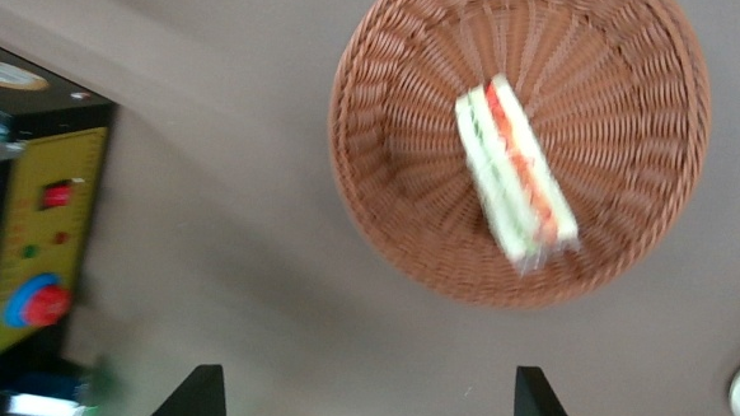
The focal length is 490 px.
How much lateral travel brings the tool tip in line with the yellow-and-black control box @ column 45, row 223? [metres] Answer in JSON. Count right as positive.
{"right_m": -0.321}
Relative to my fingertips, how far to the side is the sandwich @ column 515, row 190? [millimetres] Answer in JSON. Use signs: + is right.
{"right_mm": 88}
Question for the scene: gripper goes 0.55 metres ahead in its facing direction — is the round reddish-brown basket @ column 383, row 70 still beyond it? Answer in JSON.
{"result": false}
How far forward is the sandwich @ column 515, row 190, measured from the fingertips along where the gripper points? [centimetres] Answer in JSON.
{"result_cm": 19.8}
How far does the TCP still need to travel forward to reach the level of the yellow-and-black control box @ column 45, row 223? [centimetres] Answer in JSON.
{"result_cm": 29.0}
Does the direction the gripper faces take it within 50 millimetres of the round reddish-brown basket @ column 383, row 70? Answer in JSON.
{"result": false}
